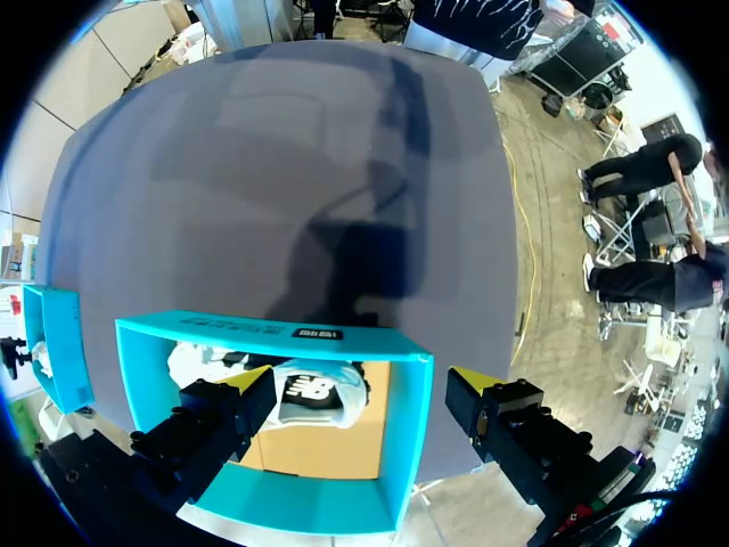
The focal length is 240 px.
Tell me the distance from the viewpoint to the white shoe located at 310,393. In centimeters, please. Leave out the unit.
28.5
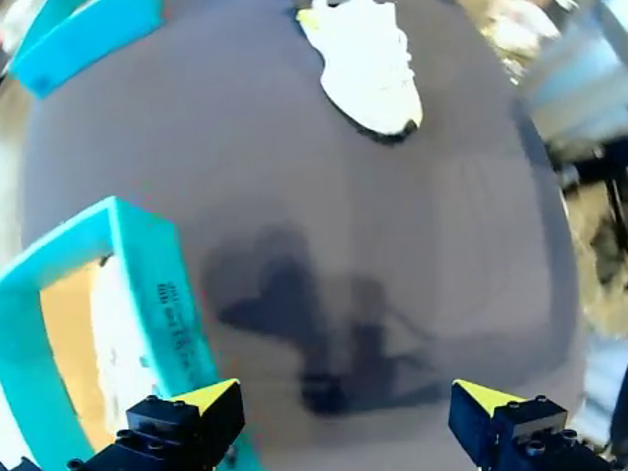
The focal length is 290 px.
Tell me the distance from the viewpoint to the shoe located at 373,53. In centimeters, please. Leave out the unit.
31.1
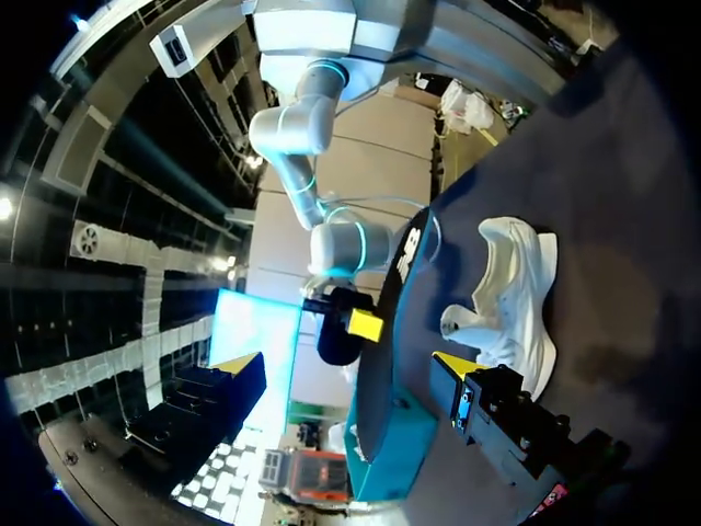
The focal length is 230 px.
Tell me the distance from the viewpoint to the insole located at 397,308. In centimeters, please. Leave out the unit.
18.8
